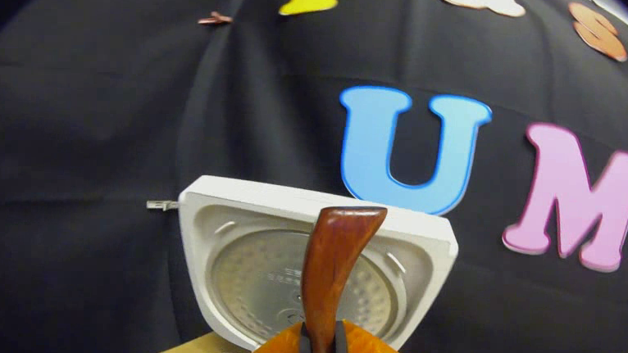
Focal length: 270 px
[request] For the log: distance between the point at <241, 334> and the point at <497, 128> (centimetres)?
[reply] About 59.5 centimetres.
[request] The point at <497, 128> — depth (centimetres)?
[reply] The depth is 43.8 centimetres.
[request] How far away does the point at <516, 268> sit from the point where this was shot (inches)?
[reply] Looks like 15.6 inches.
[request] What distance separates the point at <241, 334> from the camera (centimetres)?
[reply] Roughly 23.5 centimetres from the viewpoint.
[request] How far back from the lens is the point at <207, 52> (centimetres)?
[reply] Its depth is about 63.8 centimetres.
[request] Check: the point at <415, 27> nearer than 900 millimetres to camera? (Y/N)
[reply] Y.
